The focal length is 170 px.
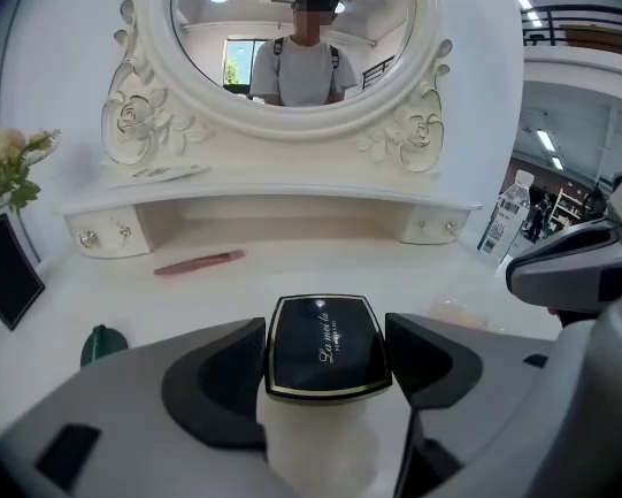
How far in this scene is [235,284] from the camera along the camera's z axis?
17.8 cm

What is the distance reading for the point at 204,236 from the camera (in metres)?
0.243

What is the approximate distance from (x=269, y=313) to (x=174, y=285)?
0.112m

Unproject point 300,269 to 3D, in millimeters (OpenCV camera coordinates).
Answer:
(-12, 25, 208)

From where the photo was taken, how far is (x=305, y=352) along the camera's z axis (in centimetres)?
9.2

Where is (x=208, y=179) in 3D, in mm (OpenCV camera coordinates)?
(-122, -80, 181)

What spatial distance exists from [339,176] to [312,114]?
10.6 cm

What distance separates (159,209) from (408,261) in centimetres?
37.4

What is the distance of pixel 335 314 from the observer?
0.352ft

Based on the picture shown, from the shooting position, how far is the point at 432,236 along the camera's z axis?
266 millimetres

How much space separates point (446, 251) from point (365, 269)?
7.20 inches

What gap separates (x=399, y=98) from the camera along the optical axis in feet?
0.709

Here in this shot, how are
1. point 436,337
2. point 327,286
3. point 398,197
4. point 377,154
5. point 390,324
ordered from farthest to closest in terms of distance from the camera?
point 377,154, point 398,197, point 327,286, point 390,324, point 436,337

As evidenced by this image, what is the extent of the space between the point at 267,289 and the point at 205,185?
0.129m

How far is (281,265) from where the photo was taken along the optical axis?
21.1cm

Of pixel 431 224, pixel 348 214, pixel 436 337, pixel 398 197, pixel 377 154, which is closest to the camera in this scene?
pixel 436 337

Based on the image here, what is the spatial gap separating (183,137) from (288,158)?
176mm

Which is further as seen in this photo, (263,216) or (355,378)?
(263,216)

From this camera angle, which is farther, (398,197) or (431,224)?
(431,224)

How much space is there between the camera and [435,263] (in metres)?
0.232

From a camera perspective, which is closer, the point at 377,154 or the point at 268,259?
the point at 268,259

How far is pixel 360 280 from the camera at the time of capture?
0.200m

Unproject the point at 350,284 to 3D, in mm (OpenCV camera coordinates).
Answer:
(44, 41, 192)
